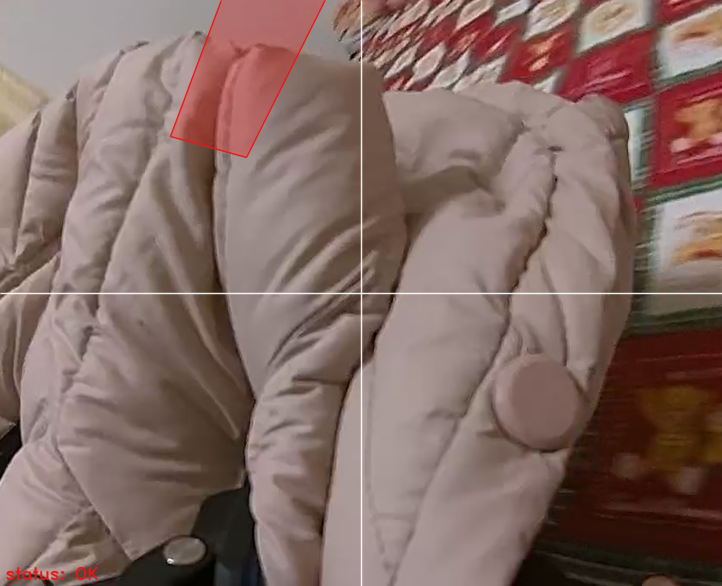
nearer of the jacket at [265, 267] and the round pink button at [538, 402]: the round pink button
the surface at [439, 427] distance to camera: 8.0 cm
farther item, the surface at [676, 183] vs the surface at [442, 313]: the surface at [676, 183]
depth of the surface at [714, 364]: 16.8 cm
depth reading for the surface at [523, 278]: 9.4 cm
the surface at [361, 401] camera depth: 9.2 cm
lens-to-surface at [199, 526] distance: 9.1 cm
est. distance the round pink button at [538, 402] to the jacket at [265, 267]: 5.8 cm
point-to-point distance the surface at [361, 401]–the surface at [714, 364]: 15.6 cm
